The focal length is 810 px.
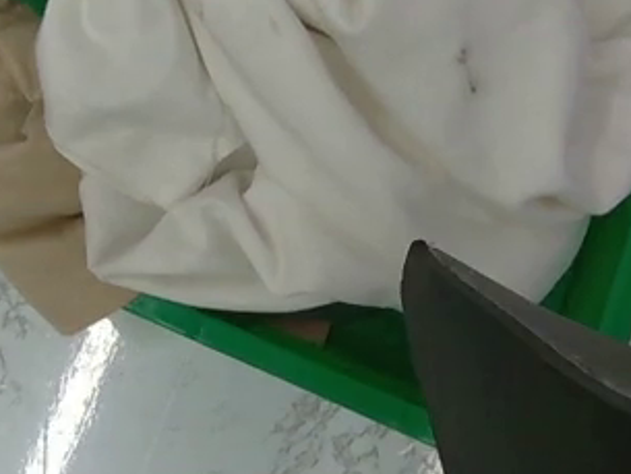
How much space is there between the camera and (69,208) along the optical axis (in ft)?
0.974

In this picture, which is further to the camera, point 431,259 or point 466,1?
point 466,1

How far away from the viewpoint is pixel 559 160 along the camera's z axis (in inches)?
10.29

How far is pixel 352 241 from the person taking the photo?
0.273 metres

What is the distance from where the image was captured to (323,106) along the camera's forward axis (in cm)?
24.8

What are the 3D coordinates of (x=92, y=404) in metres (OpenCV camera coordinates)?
(-0.104, 0.078, 0.373)

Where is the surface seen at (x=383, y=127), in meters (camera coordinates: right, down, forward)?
(0.021, -0.035, 0.258)

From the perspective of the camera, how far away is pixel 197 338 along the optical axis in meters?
0.316

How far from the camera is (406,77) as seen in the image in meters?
0.245

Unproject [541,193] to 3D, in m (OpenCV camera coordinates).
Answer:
(0.069, -0.014, 0.266)

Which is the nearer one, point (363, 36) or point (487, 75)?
point (363, 36)

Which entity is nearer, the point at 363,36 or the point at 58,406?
the point at 363,36

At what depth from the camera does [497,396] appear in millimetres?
115

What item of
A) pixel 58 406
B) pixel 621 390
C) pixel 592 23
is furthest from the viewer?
pixel 58 406

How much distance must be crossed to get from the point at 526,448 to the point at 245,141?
0.194 m

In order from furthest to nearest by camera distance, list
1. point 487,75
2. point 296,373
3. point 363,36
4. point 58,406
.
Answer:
point 58,406, point 296,373, point 487,75, point 363,36

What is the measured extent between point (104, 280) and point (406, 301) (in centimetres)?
17.6

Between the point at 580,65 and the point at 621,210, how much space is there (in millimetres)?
88

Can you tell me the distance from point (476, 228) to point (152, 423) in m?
0.177

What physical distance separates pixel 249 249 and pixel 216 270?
0.047 feet

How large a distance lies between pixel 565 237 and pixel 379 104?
3.80 inches

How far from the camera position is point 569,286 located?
34.9cm

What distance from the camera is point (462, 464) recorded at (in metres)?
0.129
